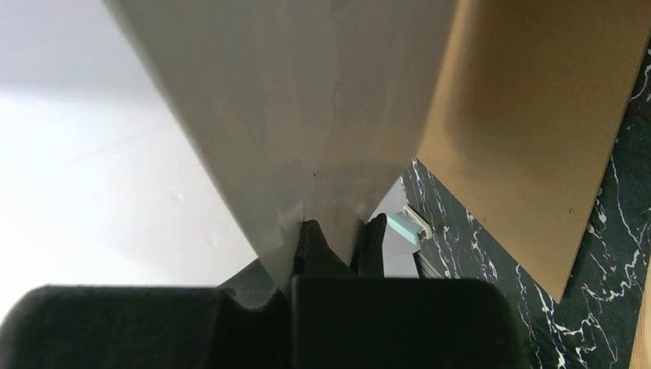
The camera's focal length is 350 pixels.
How far back from the lens is the spot at pixel <279, 276>? Reply in plain English.
Depth: 8.5 cm.
How far back from the lens is the spot at pixel <152, 216>? Reply in plain English.
Depth: 66.1 cm.
How far back from the lens is the spot at pixel <627, 346>? Reply in plain English.
Depth: 27.7 cm.
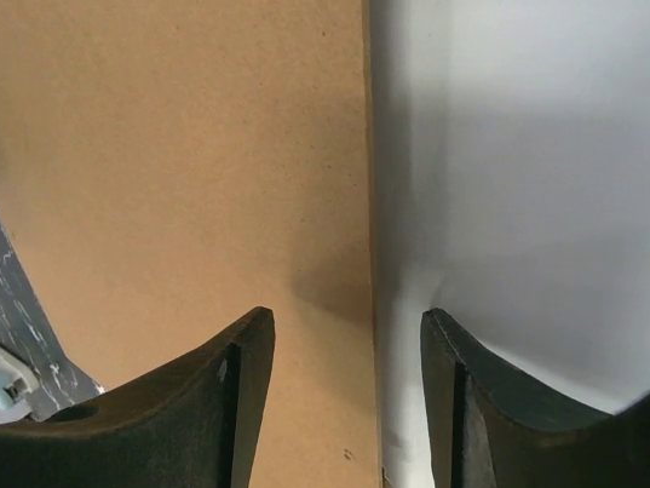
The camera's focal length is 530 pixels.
How far back from the lens is the spot at pixel <113, 328>? Reply in plain English.
Depth: 30.8 cm.
How far back from the lens is the spot at pixel <400, 292>? Reply in plain English.
Depth: 16.3 cm.
How far back from the lens is the spot at pixel <96, 63>? Reply in plain English.
Depth: 19.6 cm.
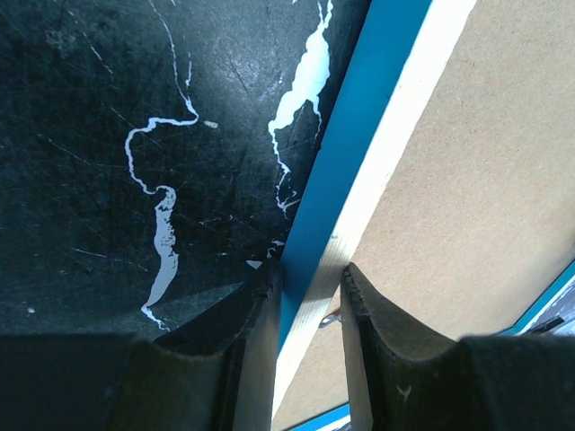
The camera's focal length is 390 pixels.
How far back from the lens is the spot at pixel <393, 37>? Reply in plain English.
Depth: 9.5 cm.
How far back from the lens is the spot at pixel <216, 58>? Reply in plain English.
Depth: 9.0 cm.
How far back from the lens is the spot at pixel <254, 145>? Reply in plain English.
Depth: 11.0 cm.
